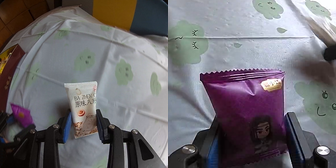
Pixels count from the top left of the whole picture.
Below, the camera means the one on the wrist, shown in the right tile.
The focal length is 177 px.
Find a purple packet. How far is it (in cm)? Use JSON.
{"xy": [248, 107], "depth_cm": 9.3}
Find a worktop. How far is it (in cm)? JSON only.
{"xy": [230, 30], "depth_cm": 19.3}
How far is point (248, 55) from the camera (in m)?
0.17
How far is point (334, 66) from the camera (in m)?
0.18
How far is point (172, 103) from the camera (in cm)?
12.5
